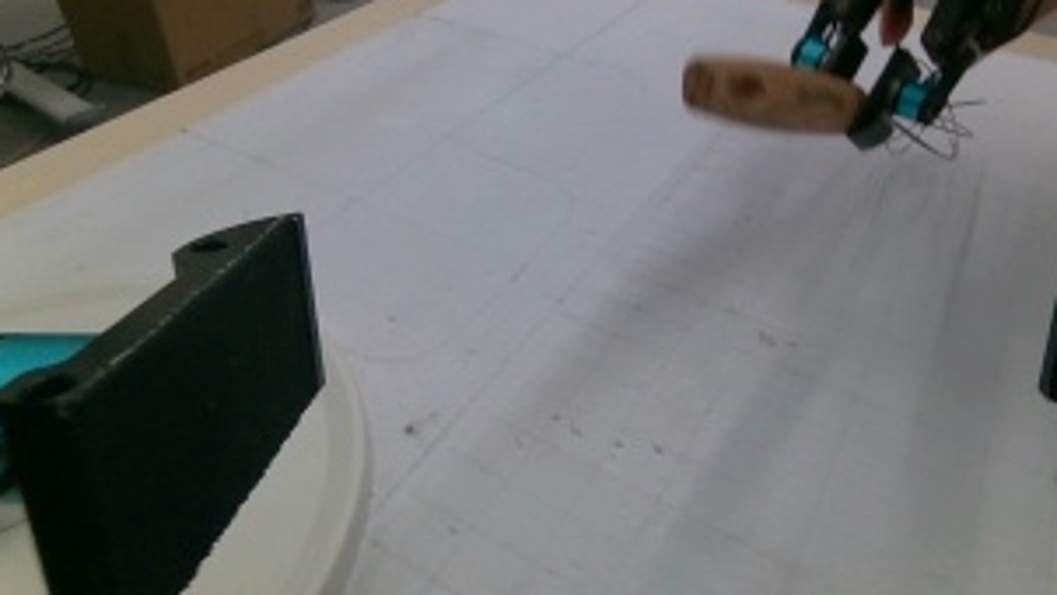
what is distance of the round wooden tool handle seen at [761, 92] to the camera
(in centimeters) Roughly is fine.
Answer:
Roughly 27 centimeters.
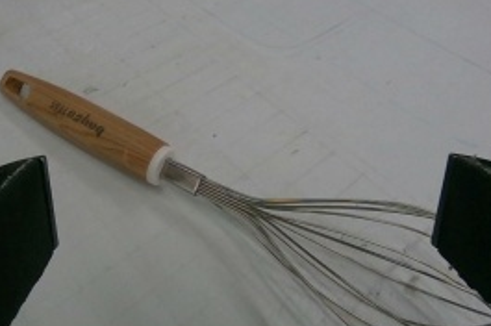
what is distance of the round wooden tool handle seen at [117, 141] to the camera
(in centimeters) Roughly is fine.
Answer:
Roughly 20 centimeters.
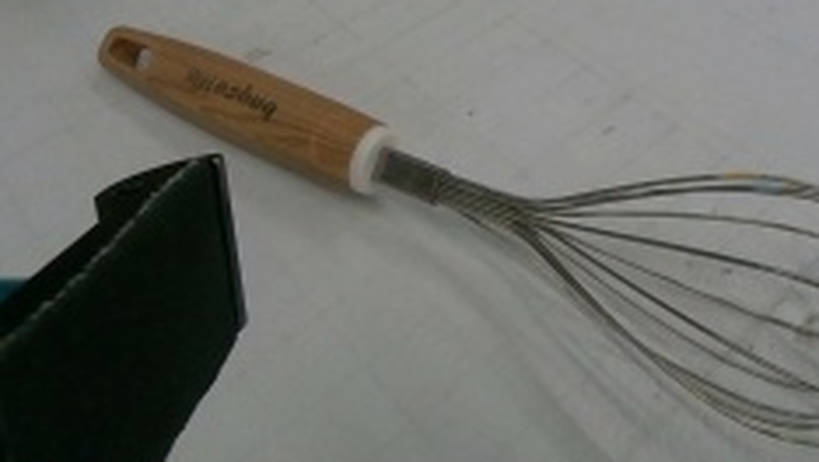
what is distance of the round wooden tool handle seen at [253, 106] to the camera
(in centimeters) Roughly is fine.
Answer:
Roughly 22 centimeters.
